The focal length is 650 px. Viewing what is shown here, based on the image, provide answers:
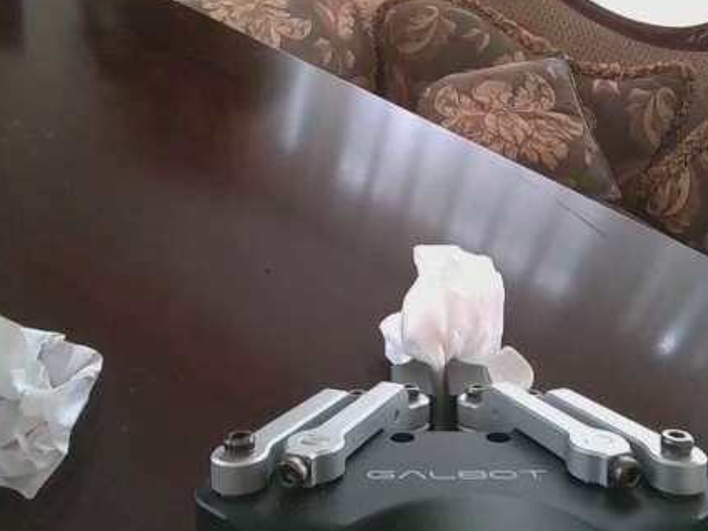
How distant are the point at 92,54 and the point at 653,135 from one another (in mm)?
1171

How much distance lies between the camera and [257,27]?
1.226m

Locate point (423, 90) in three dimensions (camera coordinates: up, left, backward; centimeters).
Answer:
(38.1, -15.3, -138.7)

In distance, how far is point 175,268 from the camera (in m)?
0.257

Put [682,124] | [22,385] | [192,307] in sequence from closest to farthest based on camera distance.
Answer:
[22,385] < [192,307] < [682,124]

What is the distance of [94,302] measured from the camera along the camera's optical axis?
23.5cm

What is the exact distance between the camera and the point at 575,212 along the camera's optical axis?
365 mm

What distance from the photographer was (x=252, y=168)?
1.083 ft

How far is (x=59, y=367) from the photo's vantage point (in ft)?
0.626

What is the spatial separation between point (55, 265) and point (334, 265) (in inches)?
4.18

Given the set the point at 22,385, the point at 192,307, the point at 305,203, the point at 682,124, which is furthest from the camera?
the point at 682,124

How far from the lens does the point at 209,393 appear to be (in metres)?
0.214

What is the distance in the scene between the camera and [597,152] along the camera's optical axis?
118.8cm

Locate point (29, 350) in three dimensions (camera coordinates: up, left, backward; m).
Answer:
(-0.022, 0.087, -0.182)

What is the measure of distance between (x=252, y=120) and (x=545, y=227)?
17.5 centimetres

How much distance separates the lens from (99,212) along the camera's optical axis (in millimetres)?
276

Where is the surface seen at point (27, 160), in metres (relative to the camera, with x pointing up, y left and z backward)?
(0.047, 0.143, -0.294)

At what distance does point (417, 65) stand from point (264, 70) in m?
1.028

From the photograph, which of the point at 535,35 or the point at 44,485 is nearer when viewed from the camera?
the point at 44,485

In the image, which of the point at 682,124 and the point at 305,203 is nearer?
the point at 305,203

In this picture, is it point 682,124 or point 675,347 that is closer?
point 675,347

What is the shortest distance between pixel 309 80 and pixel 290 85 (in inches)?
0.68

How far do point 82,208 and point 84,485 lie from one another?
0.429 ft
